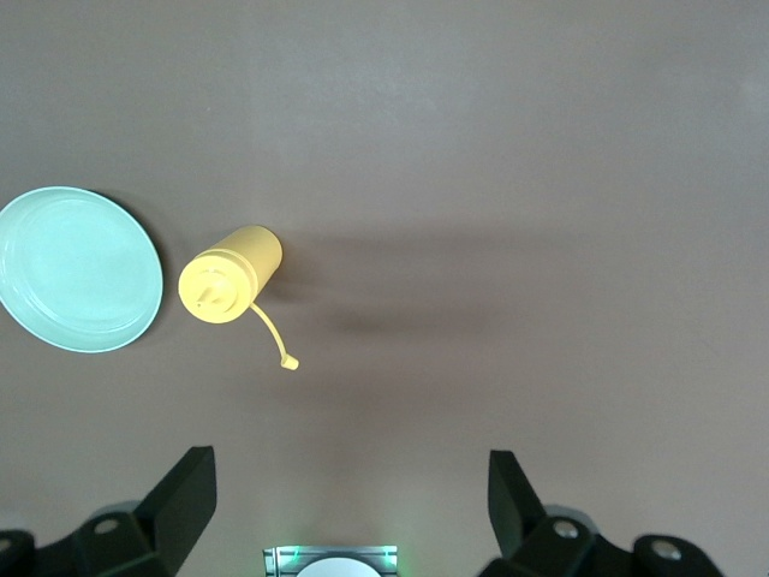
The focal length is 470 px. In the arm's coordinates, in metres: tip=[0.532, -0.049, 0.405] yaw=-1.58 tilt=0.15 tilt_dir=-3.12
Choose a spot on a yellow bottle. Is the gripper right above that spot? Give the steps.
Yellow bottle: pixel (222, 281)
Going straight down, the gripper lands at: (373, 252)
Offset right in the picture ≈ -0.122 m
Offset up in the picture ≈ 0.008 m, ignoring height (the point only appears below the landing spot because of the viewpoint)
Picture right, in the arm's axes = (cos(yaw), sin(yaw)) = (cos(-1.58), sin(-1.58)) = (-0.009, -1.000)
Picture up, in the arm's axes = (-sin(yaw), cos(yaw)) = (1.000, -0.009)
Move = offset right × picture right + offset up × picture up = -0.122 × (-0.009, -1.000) + 0.008 × (1.000, -0.009) = (0.009, 0.122) m
Goal = tip + move = (0.532, -0.049) + (0.009, 0.122) = (0.541, 0.073) m
Distance to move = √(0.009² + 0.122²) = 0.122 m
Lined up (within 0.02 m)? 0.122 ≥ 0.02, so no
